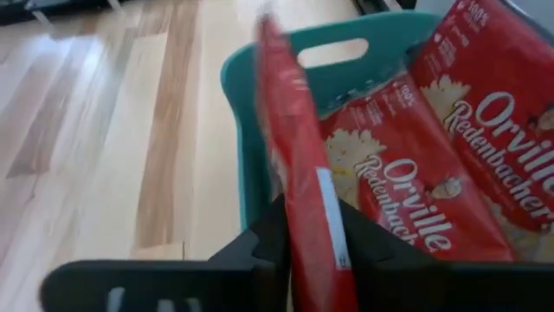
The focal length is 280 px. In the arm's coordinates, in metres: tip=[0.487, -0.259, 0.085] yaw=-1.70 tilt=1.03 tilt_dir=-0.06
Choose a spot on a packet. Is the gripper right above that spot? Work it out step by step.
Packet: pixel (481, 69)
Where the gripper would land: (308, 204)
Offset right in the image ≈ 0.087 m
Offset up in the image ≈ 0.062 m
Image right, in the arm's axes = (cos(yaw), sin(yaw)) = (cos(-1.70), sin(-1.70)) = (-0.129, -0.992)
Image up, in the arm's axes = (-sin(yaw), cos(yaw)) = (0.992, -0.129)
Move = offset right × image right + offset up × image up = 0.087 × (-0.129, -0.992) + 0.062 × (0.992, -0.129) = (0.050, -0.094) m
New position = tip + move = (0.487, -0.259) + (0.050, -0.094) = (0.537, -0.353) m
Distance to move = √(0.050² + (-0.094)²) = 0.106 m
Lined up (within 0.02 m)? 0.106 ≥ 0.02, so no
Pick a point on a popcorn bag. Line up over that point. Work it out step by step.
Popcorn bag: pixel (402, 178)
Where the gripper would land: (308, 204)
Offset right in the image ≈ 0.048 m
Offset up in the image ≈ 0.025 m
Image right, in the arm's axes = (cos(yaw), sin(yaw)) = (cos(-1.70), sin(-1.70)) = (-0.129, -0.992)
Image up, in the arm's axes = (-sin(yaw), cos(yaw)) = (0.992, -0.129)
Move = offset right × image right + offset up × image up = 0.048 × (-0.129, -0.992) + 0.025 × (0.992, -0.129) = (0.019, -0.051) m
New position = tip + move = (0.487, -0.259) + (0.019, -0.051) = (0.506, -0.310) m
Distance to move = √(0.019² + (-0.051)²) = 0.054 m
Already lined up (within 0.02 m)? 0.054 ≥ 0.02, so no
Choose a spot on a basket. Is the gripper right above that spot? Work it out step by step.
Basket: pixel (393, 30)
Where the gripper would land: (308, 204)
Offset right in the image ≈ 0.060 m
Offset up in the image ≈ 0.118 m
Image right, in the arm's axes = (cos(yaw), sin(yaw)) = (cos(-1.70), sin(-1.70)) = (-0.129, -0.992)
Image up, in the arm's axes = (-sin(yaw), cos(yaw)) = (0.992, -0.129)
Move = offset right × image right + offset up × image up = 0.060 × (-0.129, -0.992) + 0.118 × (0.992, -0.129) = (0.109, -0.075) m
New position = tip + move = (0.487, -0.259) + (0.109, -0.075) = (0.596, -0.334) m
Distance to move = √(0.109² + (-0.075)²) = 0.132 m
Lined up (within 0.02 m)? 0.132 ≥ 0.02, so no
